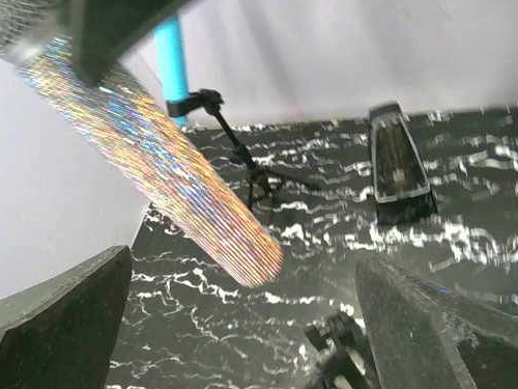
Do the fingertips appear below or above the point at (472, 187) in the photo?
below

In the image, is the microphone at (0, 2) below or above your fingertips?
above

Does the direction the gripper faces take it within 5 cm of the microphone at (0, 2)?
no

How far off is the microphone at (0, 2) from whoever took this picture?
15.1 cm

